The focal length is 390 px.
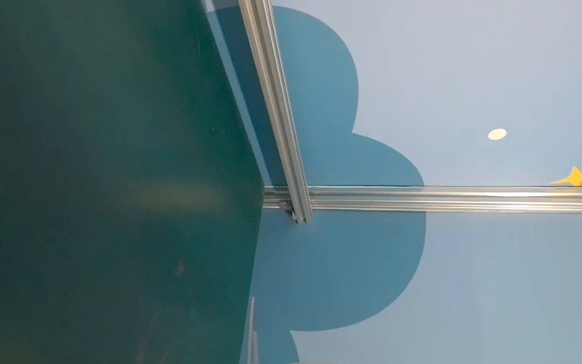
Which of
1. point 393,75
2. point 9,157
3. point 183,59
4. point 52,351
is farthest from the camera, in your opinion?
point 393,75

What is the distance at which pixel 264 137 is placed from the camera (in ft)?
2.34

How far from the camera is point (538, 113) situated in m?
0.63

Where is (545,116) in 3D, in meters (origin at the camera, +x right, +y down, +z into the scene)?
(0.366, -0.087, 0.631)

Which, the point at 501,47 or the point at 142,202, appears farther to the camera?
the point at 501,47

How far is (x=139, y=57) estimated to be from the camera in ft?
1.15

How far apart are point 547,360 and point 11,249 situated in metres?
0.75

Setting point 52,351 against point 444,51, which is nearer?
point 52,351

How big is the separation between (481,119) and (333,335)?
16.37 inches

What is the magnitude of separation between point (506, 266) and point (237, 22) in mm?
600

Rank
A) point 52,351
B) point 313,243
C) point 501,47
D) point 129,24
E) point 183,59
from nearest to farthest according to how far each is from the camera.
1. point 52,351
2. point 129,24
3. point 183,59
4. point 501,47
5. point 313,243

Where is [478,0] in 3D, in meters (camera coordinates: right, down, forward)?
(0.209, -0.191, 0.487)

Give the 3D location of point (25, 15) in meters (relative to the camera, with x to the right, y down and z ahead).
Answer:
(-0.163, -0.095, 0.226)

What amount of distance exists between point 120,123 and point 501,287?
68.2 centimetres

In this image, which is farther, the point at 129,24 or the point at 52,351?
the point at 129,24

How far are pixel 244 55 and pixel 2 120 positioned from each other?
0.40m

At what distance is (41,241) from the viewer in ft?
0.77

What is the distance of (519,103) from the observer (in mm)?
614

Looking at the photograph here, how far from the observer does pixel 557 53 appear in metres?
0.54

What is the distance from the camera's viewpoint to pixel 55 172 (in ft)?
0.81

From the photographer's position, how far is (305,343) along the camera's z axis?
2.351 ft

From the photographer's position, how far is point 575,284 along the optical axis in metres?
0.71

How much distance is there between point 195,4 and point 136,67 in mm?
165
